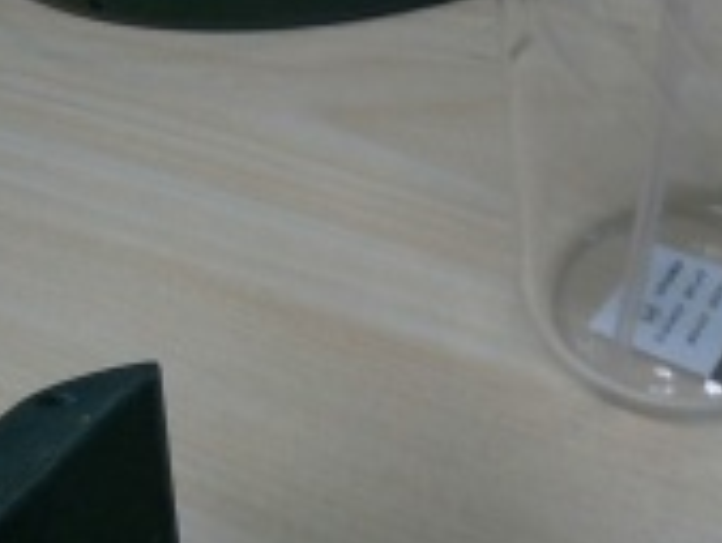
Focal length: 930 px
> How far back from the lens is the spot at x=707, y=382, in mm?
About 142 mm
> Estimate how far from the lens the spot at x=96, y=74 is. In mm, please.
About 250 mm
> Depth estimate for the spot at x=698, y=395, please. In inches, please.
About 5.6 in
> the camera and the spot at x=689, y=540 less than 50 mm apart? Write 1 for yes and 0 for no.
0
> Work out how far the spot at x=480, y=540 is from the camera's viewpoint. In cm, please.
About 13.8 cm
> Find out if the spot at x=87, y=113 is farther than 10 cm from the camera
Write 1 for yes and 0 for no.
1
